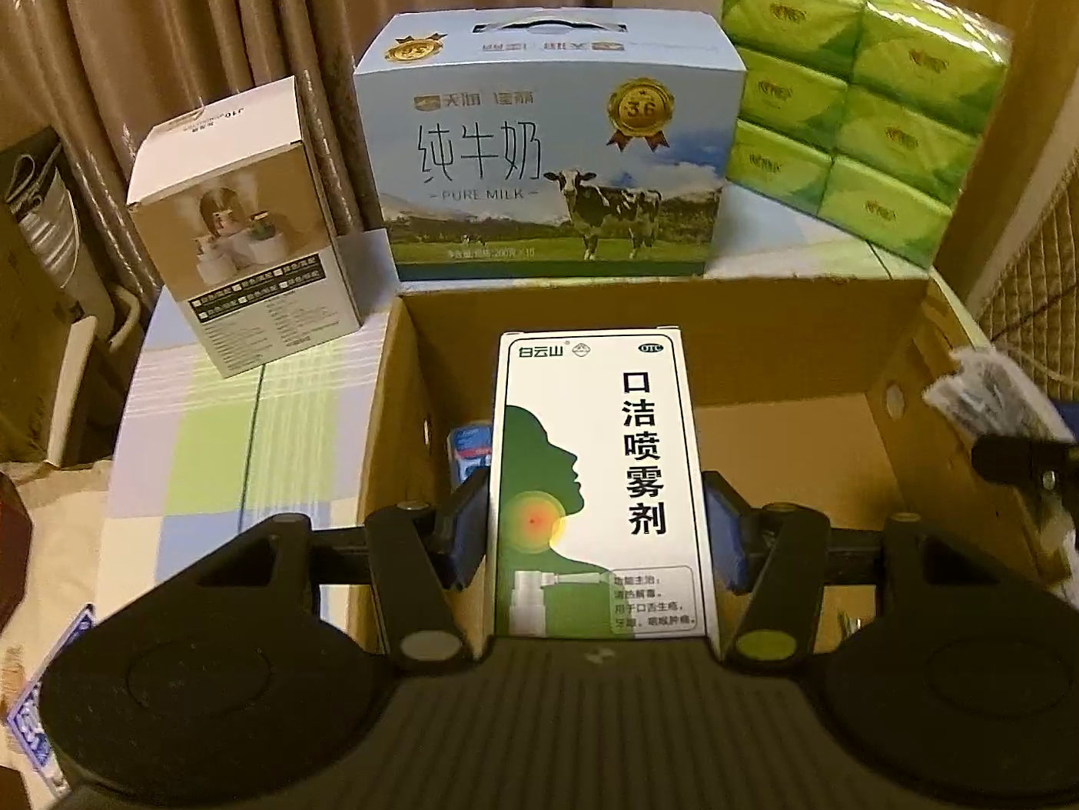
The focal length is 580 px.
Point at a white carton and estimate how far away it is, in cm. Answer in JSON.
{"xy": [599, 531], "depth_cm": 12.5}
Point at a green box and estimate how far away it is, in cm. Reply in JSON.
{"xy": [788, 98], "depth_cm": 48.7}
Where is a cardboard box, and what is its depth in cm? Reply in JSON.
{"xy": [228, 208], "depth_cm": 30.9}
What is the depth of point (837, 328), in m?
0.35
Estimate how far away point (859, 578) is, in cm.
8.8
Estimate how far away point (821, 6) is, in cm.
40.1
